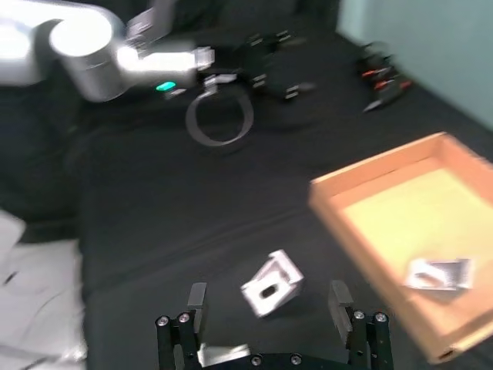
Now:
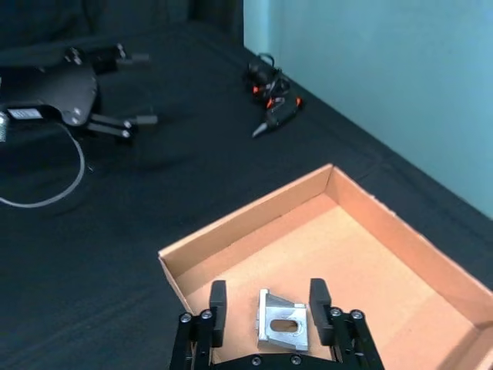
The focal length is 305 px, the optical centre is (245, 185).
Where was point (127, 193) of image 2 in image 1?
[272, 146]
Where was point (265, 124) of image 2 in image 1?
[379, 101]
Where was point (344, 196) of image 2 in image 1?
[450, 159]
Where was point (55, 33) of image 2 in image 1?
[187, 24]
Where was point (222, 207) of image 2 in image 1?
[346, 161]
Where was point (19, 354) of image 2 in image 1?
[223, 234]
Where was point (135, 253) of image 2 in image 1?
[286, 185]
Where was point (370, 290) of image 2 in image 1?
[472, 228]
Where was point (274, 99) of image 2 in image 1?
[387, 81]
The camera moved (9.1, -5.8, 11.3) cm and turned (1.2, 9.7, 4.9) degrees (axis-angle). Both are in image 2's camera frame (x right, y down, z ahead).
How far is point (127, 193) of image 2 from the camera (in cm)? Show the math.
In image 1: (272, 146)
Lens distortion: small
Without the rotation = (272, 146) rotated by (-1.2, -9.7, -4.9) degrees = (217, 153)
Parallax in x = 217 - 127 = 90 px
Pixels from centre = 217 - 245 = -28 px
Depth = (focal length * move right - pixels from centre * move ahead) / parallax = (305 * 9.1 - (-28) * 11.3) / 90 = (2775.5 - (-316.4)) / 90 = 3091.9 / 90 = 34.4 cm
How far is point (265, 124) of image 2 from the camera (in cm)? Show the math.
In image 1: (379, 101)
Lens distortion: small
Without the rotation = (379, 101) rotated by (-1.2, -9.7, -4.9) degrees = (314, 104)
Parallax in x = 314 - 265 = 49 px
Pixels from centre = 314 - 245 = 69 px
Depth = (focal length * move right - pixels from centre * move ahead) / parallax = (305 * 9.1 - 69 * 11.3) / 49 = (2775.5 - 779.7) / 49 = 1995.8 / 49 = 40.7 cm
